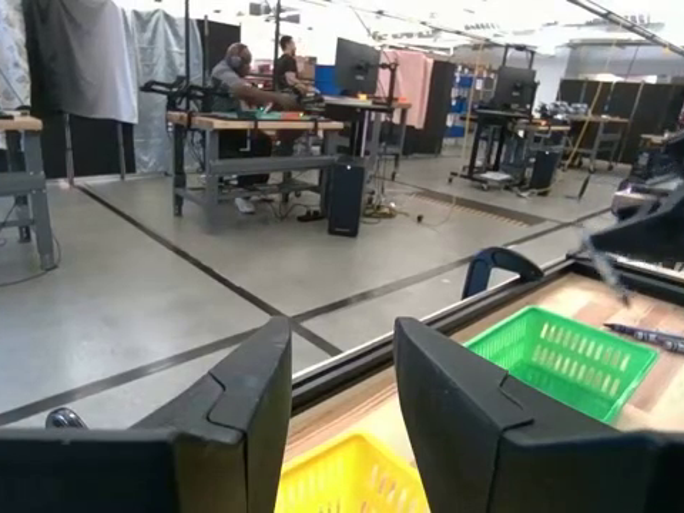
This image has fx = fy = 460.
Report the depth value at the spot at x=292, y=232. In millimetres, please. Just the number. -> 3738
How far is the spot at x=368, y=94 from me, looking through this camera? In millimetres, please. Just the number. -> 4670
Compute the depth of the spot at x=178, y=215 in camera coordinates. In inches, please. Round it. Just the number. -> 154
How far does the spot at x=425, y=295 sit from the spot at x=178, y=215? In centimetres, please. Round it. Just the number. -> 228
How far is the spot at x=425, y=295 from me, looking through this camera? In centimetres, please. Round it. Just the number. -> 281
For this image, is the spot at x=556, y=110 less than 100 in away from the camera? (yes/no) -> No.
